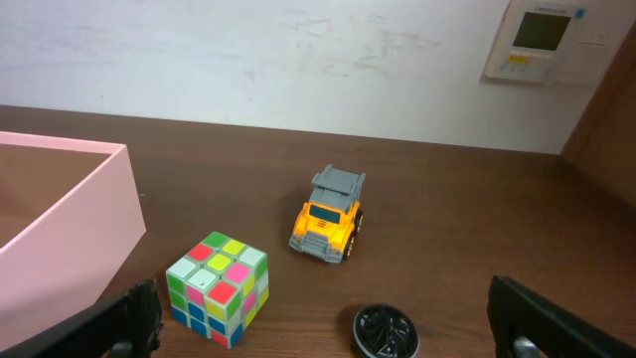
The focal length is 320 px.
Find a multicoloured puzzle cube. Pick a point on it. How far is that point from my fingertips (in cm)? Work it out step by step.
Where the fingertips would meet: at (314, 296), depth: about 9.5 cm
Multicoloured puzzle cube: at (217, 277), depth: about 23.7 cm
Ahead = object depth - fingertip depth = 23.7 - 9.5 = 14.2 cm
Right of the fingertips: about -7.2 cm
Down from the fingertips: about 3.9 cm
Total distance = sqrt(ahead^2 + right^2 + down^2) = sqrt(14.2^2 + (-7.2)^2 + 3.9^2) = 16.4 cm
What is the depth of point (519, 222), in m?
0.446
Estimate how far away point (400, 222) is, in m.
0.413
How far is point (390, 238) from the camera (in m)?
0.384
